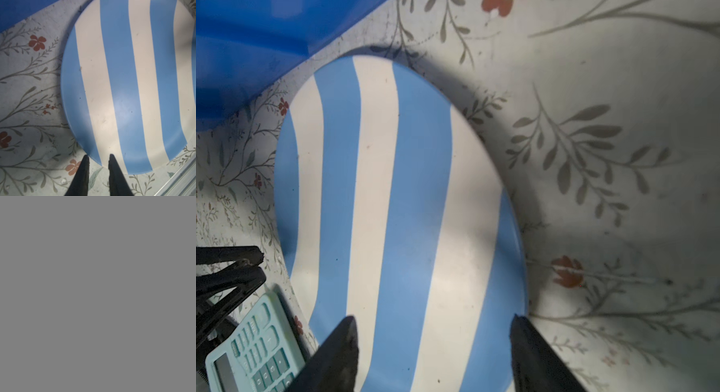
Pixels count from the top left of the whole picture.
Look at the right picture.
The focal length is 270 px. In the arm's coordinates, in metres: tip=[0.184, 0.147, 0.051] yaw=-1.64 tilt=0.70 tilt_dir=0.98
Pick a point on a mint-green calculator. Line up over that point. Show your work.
Mint-green calculator: at (256, 355)
Going straight down, the gripper lands at: (478, 286)
Offset right in the image ≈ -0.230 m
Offset up in the image ≈ -0.135 m
Image right, in the arm's axes = (cos(yaw), sin(yaw)) = (cos(-1.64), sin(-1.64)) = (-0.069, -0.998)
Image up, in the arm's axes = (-sin(yaw), cos(yaw)) = (0.998, -0.069)
Move = offset right * image right + offset up * image up = -0.230 * (-0.069, -0.998) + (-0.135) * (0.998, -0.069) = (-0.119, 0.239) m
Target = tip + move = (0.184, 0.147) + (-0.119, 0.239) = (0.065, 0.386) m
Length of the move = sqrt((-0.119)^2 + 0.239^2) = 0.267 m
Lined up before moving (within 0.02 m)? 0.267 >= 0.02, so no
